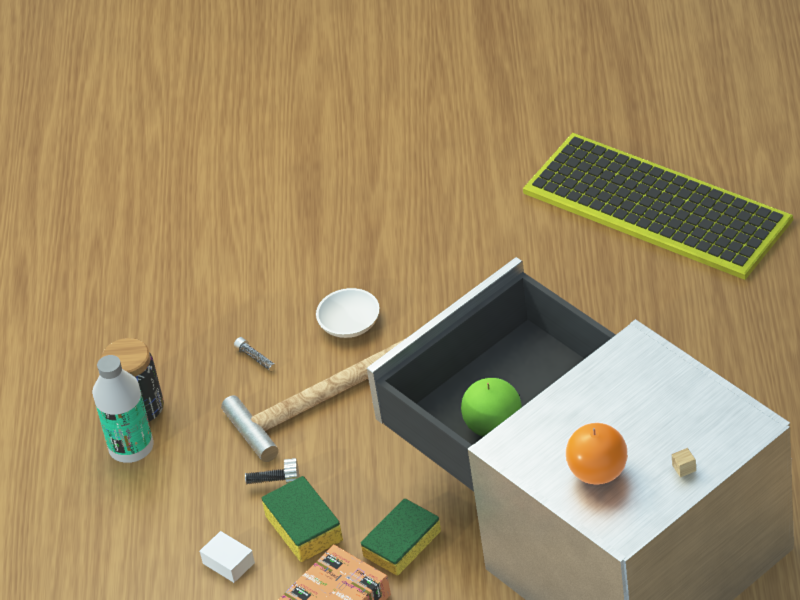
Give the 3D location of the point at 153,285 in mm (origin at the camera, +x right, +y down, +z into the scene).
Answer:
(-343, -20, 4106)

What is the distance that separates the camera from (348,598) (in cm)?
362.6

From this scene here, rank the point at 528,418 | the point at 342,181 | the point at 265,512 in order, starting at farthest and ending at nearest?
the point at 342,181, the point at 265,512, the point at 528,418

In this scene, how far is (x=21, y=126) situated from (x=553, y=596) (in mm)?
1255

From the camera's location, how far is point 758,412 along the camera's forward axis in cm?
351.1

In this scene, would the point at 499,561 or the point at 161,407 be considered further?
the point at 161,407

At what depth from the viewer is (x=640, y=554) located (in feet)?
11.131

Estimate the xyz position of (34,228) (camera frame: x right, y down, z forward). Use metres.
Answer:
(-0.521, -0.102, 4.215)

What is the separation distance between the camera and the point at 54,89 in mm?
4424

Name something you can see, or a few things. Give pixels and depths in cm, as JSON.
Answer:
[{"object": "cube", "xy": [683, 462], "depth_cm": 344.2}, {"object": "bottle", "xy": [121, 412], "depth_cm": 381.0}]

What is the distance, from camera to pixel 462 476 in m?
3.620

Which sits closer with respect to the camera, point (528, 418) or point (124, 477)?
point (528, 418)

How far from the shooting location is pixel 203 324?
4.041m

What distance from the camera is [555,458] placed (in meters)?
3.497

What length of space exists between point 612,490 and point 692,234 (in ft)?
2.209

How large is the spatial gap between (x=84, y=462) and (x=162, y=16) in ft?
2.960

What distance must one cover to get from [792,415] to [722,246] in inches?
12.17

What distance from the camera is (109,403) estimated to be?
3.800 metres
